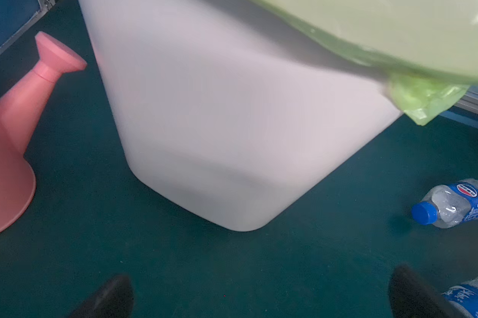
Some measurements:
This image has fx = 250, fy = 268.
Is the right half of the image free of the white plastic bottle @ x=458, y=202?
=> no
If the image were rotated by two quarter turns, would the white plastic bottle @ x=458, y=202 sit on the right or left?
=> left
